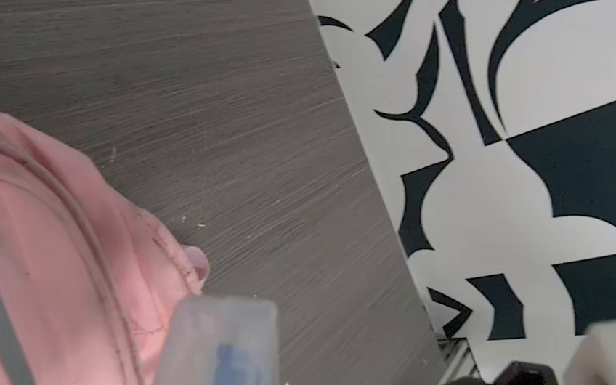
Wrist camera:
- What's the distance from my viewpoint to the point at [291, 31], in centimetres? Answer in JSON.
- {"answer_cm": 60.0}
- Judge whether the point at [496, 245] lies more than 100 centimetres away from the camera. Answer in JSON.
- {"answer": false}
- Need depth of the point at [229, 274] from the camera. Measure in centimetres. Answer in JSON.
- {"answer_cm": 44.6}
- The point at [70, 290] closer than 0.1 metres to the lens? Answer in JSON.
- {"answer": false}
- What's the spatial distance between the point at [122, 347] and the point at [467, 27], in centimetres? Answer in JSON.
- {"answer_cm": 51.2}
